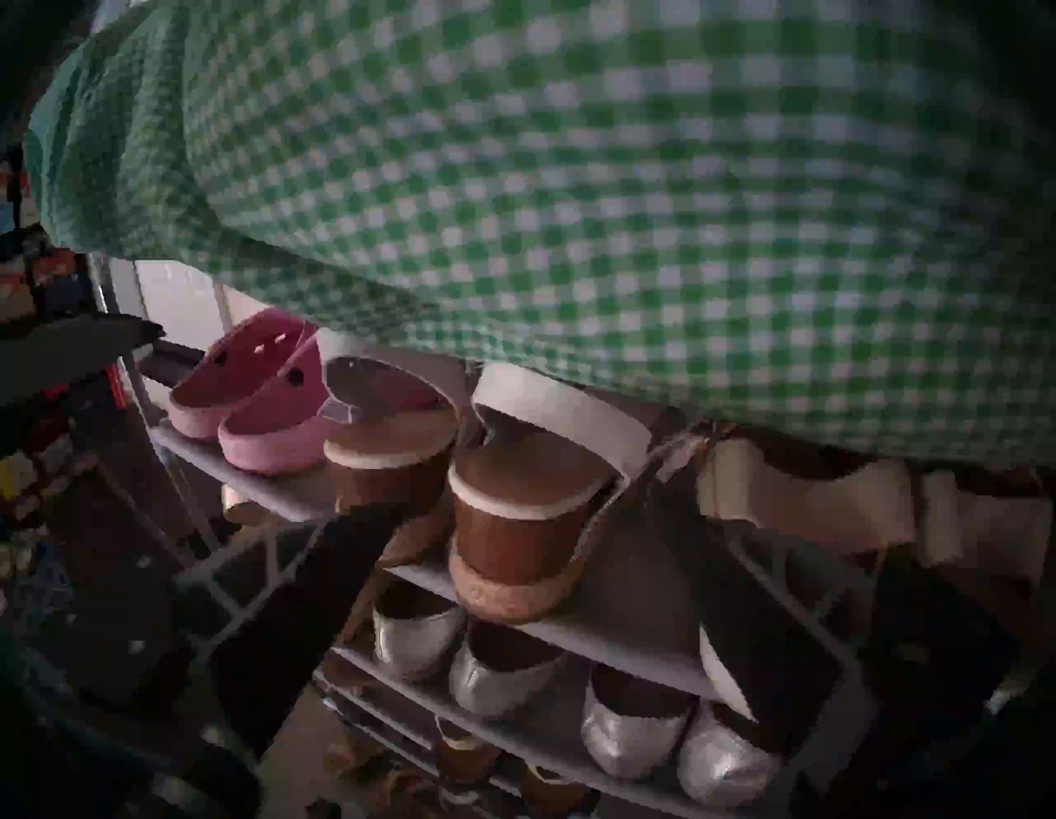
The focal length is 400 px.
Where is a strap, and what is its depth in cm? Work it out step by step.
Position in the image: (511, 391)
Opposite edges: (478, 384), (647, 453)
Span in pixels = √((647 - 478)² + (453 - 384)²) = 183 px
True span ≈ 6.9 cm
Distance = focal length × true span / span in pixels = 400 × 6.9 / 183 = 15.1 cm
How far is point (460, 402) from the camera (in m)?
0.20
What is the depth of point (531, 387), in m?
0.14
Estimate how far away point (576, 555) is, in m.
0.17
